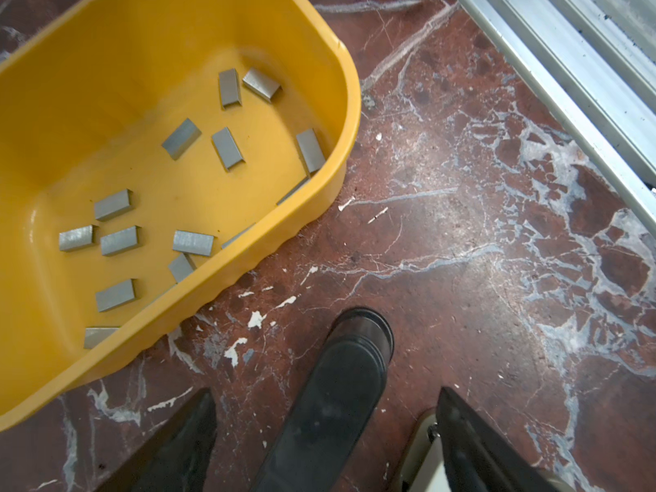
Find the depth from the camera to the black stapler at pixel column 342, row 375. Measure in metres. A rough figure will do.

Somewhere near 0.10 metres.

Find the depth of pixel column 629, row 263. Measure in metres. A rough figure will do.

Somewhere near 0.15 metres.

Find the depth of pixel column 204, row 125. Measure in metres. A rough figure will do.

Somewhere near 0.20 metres.

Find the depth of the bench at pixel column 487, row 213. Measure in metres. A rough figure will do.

Somewhere near 0.17 metres.

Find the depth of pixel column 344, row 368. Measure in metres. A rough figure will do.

Somewhere near 0.10 metres.

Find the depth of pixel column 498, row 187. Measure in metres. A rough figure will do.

Somewhere near 0.17 metres.

